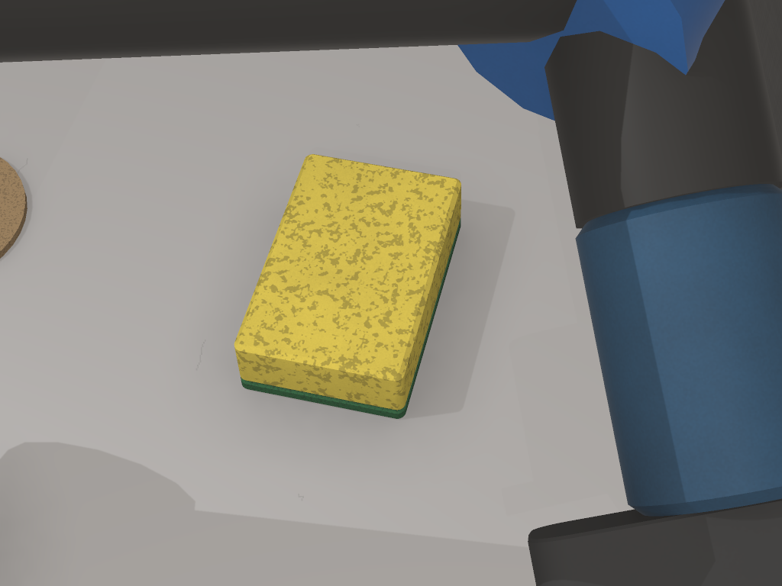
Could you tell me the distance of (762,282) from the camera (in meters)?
0.36

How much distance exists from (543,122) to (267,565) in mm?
269

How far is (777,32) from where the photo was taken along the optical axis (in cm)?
122.7

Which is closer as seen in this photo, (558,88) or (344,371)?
(558,88)

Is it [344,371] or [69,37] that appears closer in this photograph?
[69,37]

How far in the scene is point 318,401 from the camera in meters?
0.67

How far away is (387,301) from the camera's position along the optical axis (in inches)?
26.27

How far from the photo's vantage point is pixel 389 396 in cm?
65.6

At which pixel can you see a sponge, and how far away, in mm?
[350, 286], 673 mm

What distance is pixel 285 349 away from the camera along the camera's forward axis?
0.65 metres

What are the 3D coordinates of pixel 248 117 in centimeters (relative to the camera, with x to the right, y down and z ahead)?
(-7.1, -8.7, 77.8)

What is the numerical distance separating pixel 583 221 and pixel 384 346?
0.28m

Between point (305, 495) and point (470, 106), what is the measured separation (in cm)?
23.1

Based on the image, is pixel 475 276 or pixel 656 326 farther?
pixel 475 276

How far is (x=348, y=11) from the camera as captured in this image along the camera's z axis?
0.34m

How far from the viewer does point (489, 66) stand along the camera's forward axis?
0.40m

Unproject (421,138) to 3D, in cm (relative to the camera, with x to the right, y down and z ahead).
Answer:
(1.5, -7.5, 76.6)

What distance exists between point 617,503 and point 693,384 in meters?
0.29
